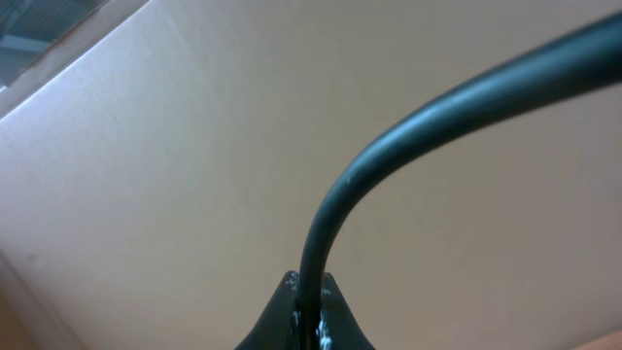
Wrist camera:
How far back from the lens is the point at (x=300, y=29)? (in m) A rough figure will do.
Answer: 0.43 metres
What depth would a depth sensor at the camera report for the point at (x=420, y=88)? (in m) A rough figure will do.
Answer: 0.42 metres
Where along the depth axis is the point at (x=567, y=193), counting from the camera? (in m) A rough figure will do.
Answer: 0.43 metres
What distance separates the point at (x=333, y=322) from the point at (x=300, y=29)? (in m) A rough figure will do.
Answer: 0.43 metres
